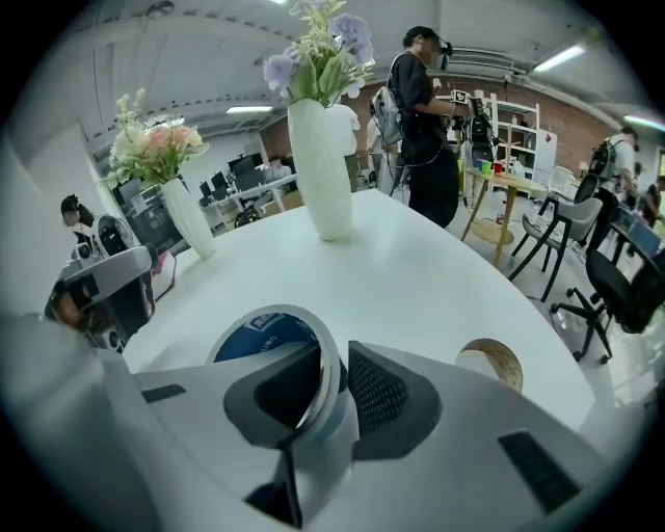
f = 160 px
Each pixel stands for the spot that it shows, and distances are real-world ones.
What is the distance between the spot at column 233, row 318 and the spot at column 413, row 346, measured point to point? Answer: Looks like 19.9 centimeters.
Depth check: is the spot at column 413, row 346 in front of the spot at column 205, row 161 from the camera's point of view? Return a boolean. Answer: True
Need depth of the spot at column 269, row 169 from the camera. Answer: About 204.5 centimeters from the camera.
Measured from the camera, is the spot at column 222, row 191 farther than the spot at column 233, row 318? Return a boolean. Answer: True
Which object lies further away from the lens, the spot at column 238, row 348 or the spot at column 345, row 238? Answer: The spot at column 345, row 238 is the more distant one.
